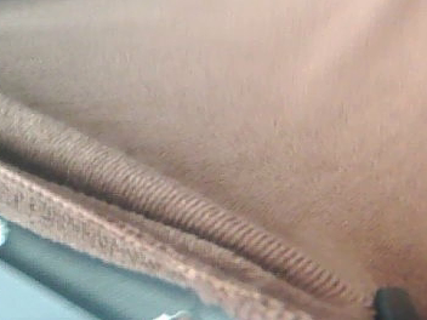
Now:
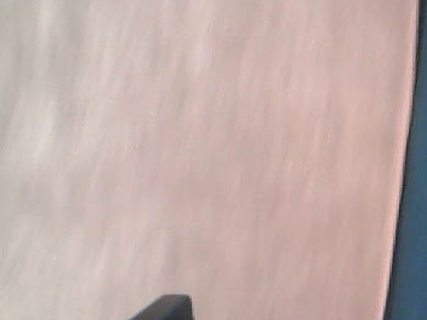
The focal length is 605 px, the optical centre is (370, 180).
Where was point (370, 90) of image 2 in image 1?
out of view
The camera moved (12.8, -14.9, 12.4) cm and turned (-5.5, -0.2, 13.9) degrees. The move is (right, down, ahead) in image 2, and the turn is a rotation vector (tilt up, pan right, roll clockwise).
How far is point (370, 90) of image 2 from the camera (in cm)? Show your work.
Same point in image 1: out of view, so can't triangulate
Estimated depth ≈ 26.8 cm
